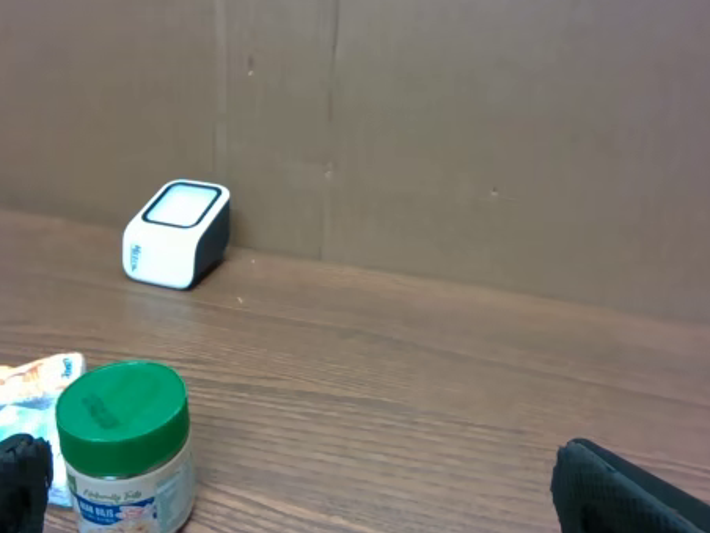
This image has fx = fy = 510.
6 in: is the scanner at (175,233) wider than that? No.
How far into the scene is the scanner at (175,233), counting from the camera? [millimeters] 546 mm.
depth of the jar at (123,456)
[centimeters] 23.9 cm.
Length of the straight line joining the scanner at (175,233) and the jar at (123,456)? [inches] 13.3 in.
